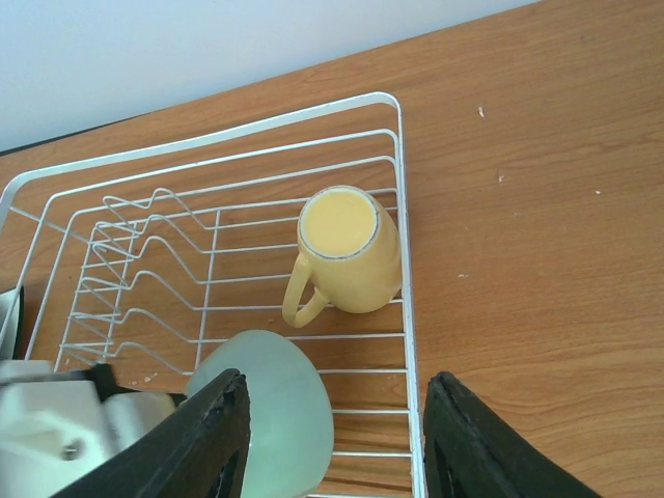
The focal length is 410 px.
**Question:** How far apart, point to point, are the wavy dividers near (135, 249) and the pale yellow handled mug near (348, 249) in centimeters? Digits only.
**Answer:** 32.3

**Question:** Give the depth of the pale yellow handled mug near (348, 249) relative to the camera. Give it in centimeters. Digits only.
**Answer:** 26.2

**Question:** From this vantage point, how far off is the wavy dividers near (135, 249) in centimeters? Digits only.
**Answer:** 47.6

